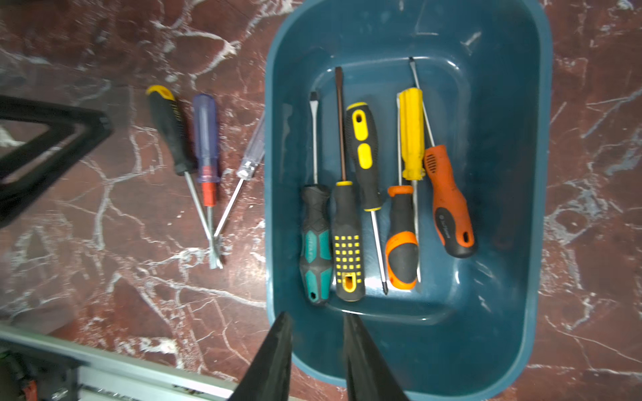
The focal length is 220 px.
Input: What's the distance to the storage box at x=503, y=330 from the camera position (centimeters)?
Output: About 14.4 centimeters from the camera.
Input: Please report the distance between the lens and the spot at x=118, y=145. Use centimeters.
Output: Its depth is about 26.4 centimeters.
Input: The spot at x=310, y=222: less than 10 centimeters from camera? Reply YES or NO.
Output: NO
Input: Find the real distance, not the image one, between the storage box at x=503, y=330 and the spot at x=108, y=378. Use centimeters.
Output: The distance is about 43.1 centimeters.
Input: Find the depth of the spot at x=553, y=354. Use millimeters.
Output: 185 millimeters.
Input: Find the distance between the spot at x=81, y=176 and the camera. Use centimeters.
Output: Roughly 27.9 centimeters from the viewpoint.
